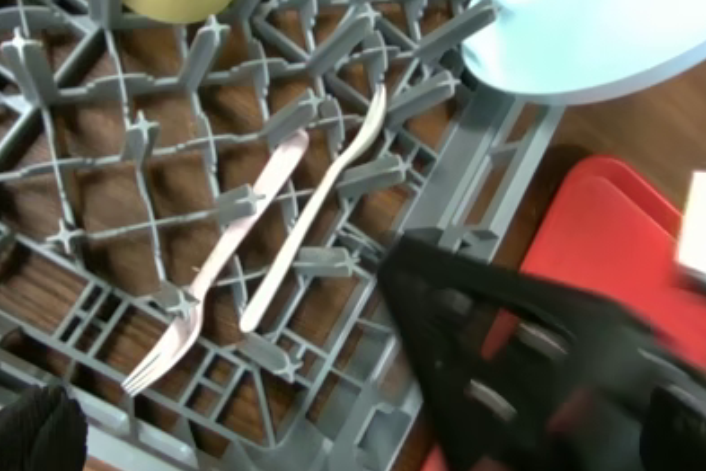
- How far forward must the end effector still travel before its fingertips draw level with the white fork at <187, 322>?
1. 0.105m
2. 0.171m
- 2.
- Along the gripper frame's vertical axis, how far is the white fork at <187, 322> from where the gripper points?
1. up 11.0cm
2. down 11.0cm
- 2.
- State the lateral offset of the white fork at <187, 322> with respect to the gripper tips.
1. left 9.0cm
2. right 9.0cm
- 1.
